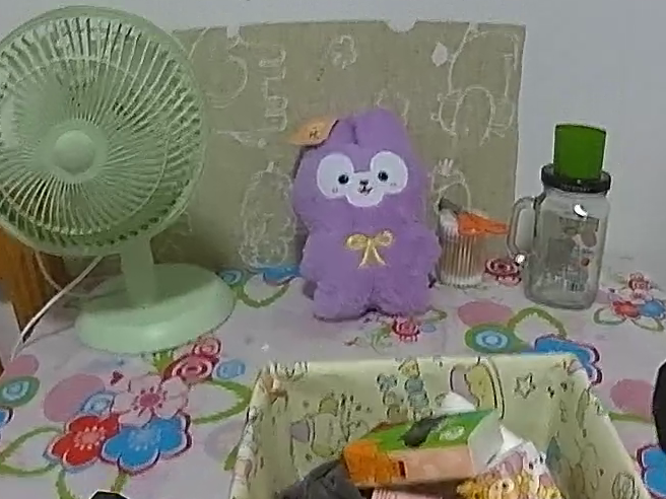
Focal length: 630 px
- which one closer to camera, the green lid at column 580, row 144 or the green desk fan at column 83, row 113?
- The green desk fan is closest.
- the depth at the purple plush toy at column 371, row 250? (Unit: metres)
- Roughly 0.591 metres.
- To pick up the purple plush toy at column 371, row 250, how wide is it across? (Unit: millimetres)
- Approximately 125 millimetres.
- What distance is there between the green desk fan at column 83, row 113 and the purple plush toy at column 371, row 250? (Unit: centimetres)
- Close to 29.2 centimetres.
